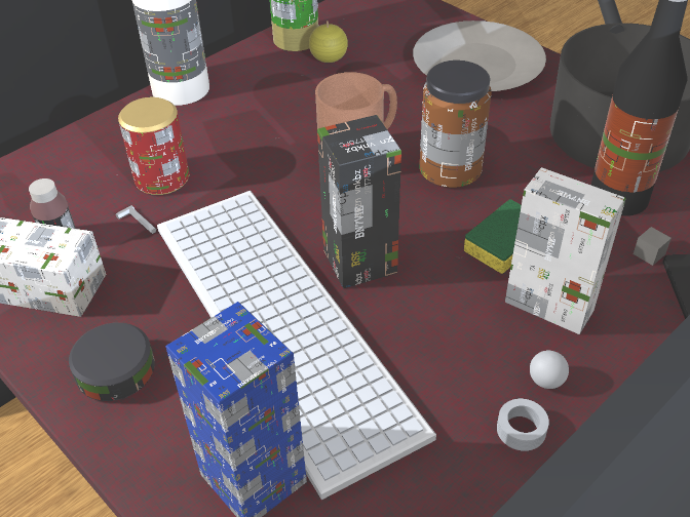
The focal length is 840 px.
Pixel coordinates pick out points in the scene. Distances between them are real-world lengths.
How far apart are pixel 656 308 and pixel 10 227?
74.8 cm

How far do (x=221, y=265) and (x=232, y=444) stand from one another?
1.155 ft

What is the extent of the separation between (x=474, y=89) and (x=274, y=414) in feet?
1.661

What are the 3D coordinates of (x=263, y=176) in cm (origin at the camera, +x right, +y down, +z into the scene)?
(-11.1, -11.1, 114.0)

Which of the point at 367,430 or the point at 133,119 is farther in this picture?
the point at 133,119

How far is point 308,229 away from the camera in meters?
1.065

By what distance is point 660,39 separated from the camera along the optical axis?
0.917 meters

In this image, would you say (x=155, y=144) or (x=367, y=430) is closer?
(x=367, y=430)

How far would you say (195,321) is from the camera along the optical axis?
0.960m

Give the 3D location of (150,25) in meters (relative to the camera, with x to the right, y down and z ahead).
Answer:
(-0.271, -0.326, 1.172)

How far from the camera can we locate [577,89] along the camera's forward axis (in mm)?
1087

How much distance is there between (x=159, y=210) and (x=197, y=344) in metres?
0.455

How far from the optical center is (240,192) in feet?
3.669

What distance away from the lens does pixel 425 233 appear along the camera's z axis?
41.53 inches

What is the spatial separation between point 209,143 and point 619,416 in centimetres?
91.0

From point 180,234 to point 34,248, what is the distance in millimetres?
174

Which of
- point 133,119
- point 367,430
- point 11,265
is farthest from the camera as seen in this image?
point 133,119

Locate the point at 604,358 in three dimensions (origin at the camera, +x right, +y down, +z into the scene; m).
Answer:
(0.281, 0.109, 0.910)

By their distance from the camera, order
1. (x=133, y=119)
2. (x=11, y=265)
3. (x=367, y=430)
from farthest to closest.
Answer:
(x=133, y=119)
(x=11, y=265)
(x=367, y=430)

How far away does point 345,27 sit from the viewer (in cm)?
141.4

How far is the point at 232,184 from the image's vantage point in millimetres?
1131

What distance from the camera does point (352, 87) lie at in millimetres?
1125
